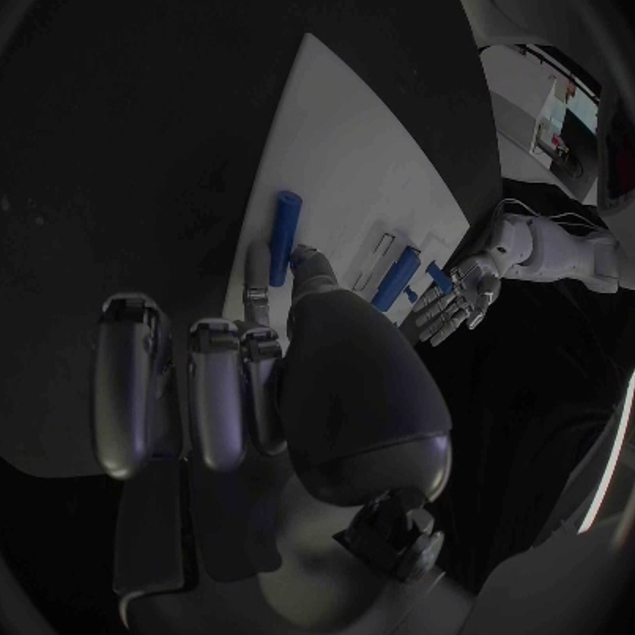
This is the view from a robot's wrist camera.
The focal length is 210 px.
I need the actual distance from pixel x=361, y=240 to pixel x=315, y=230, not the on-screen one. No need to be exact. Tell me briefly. Straight line: 5 centimetres.
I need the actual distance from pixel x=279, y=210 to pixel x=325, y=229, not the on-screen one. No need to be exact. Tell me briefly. Straight line: 4 centimetres.
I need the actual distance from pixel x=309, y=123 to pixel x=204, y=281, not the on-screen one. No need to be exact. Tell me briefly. Straight line: 10 centimetres.
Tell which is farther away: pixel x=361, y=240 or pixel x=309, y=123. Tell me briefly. Pixel x=361, y=240, by depth.
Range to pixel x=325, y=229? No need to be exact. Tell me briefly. About 14 centimetres from the camera.
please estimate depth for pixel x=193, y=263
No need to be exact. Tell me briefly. About 11 centimetres.
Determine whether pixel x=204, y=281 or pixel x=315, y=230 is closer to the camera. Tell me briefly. Pixel x=204, y=281.
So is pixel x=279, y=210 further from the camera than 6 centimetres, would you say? Yes.
